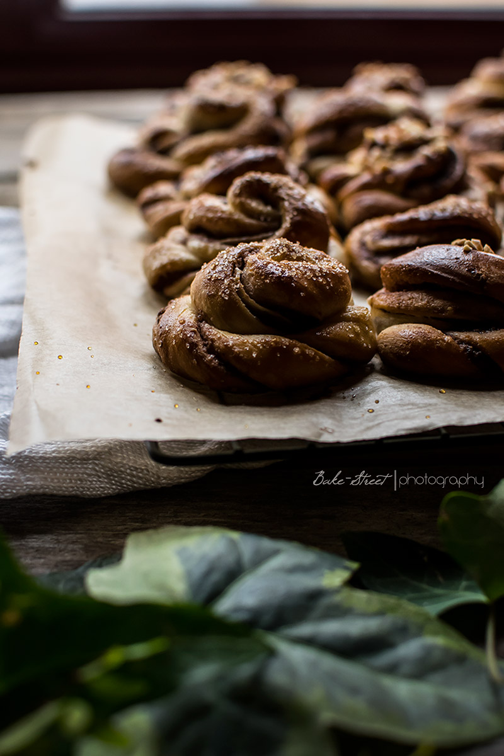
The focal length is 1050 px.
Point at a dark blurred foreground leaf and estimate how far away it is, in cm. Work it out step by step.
Location: (410, 571)
Opposite edges: (344, 542), (484, 601)
Size in the image = √((484 − 344)² + (601 − 542)²) = 152 px
True size ≈ 5.1 cm
Depth = focal length × true size / size in the image = 1050 × 5.1 / 152 = 35.2 cm
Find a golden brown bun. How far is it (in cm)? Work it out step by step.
Location: (266, 320)
Opposite edges: (152, 332), (367, 311)
Size in the image = √((367 − 152)² + (332 − 311)²) = 216 px
True size ≈ 8.6 cm
Depth = focal length × true size / size in the image = 1050 × 8.6 / 216 = 41.8 cm
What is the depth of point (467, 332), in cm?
42.2
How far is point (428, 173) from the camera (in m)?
0.540
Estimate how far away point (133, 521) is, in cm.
39.0
